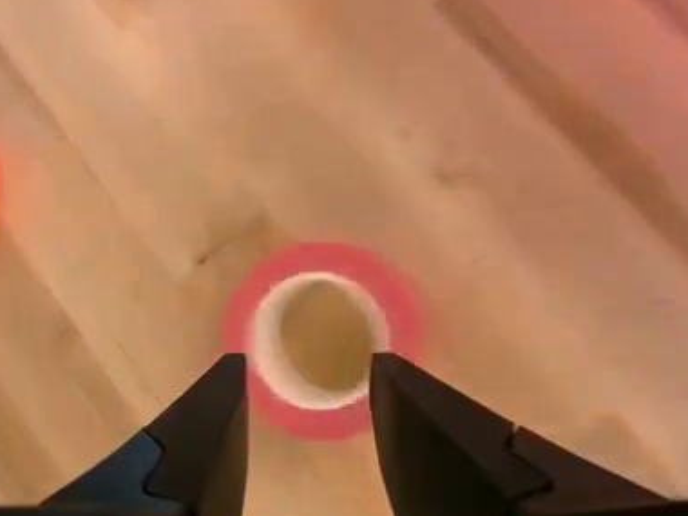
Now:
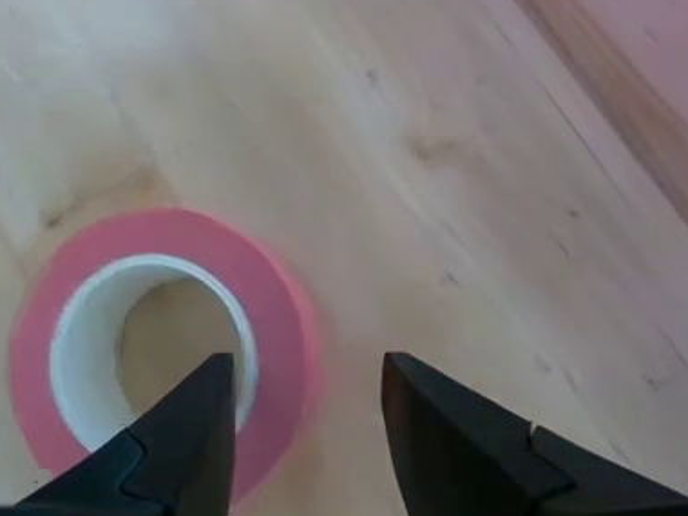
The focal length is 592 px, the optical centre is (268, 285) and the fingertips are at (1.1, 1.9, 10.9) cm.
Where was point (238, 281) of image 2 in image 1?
[368, 281]
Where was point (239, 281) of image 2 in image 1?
[369, 281]
